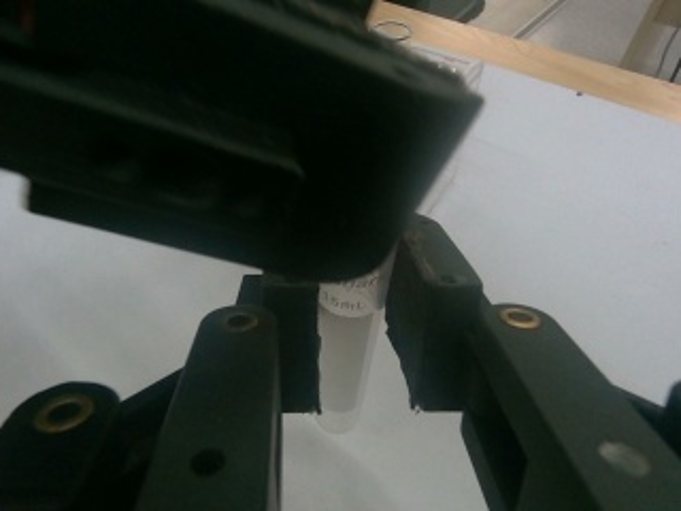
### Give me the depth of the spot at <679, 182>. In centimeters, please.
The depth is 27.9 cm.

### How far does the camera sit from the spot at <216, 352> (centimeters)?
Approximately 7.6 cm.

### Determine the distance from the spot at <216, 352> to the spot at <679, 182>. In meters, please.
Close to 0.304 m.

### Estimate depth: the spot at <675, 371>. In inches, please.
I'd say 7.9 in.

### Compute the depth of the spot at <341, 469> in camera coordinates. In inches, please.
Depth: 6.7 in.

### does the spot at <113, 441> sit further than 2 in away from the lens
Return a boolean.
true

